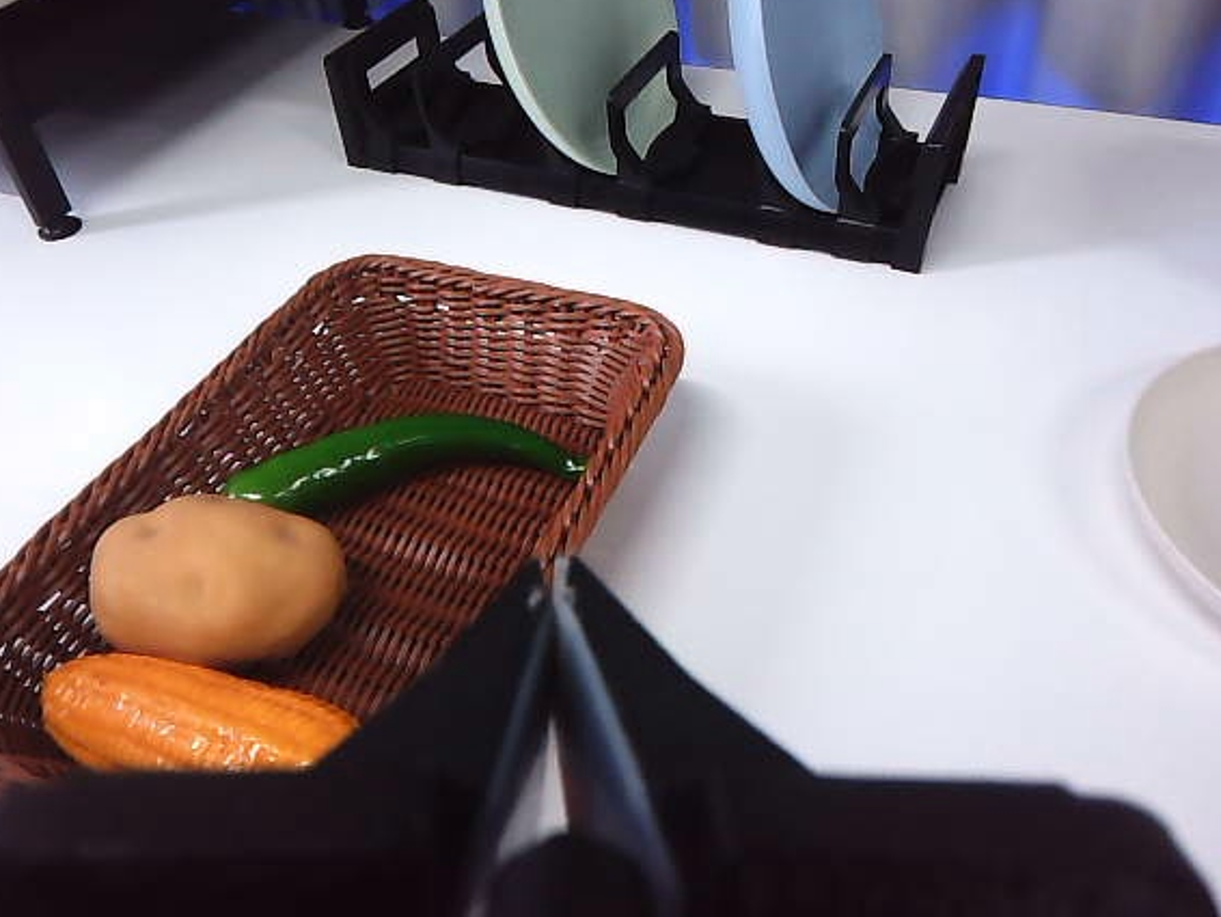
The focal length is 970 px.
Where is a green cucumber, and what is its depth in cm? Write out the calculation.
Location: (398, 460)
Edge pixels: (220, 489), (549, 438)
Apparent size = √((549 - 220)² + (489 - 438)²) = 333 px
Physical size ≈ 14.3 cm
Depth = focal length × physical size / apparent size = 970 × 14.3 / 333 = 41.7 cm
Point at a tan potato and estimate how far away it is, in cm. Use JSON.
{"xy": [216, 577], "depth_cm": 34.1}
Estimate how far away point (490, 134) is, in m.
0.69
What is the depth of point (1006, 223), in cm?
60.0
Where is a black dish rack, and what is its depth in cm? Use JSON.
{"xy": [646, 149], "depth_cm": 66.2}
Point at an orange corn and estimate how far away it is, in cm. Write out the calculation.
Location: (195, 715)
Edge pixels: (42, 712), (346, 712)
Apparent size = 346 - 42 = 304 px
Physical size ≈ 10.5 cm
Depth = focal length × physical size / apparent size = 970 × 10.5 / 304 = 33.5 cm
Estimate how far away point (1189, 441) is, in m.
0.44
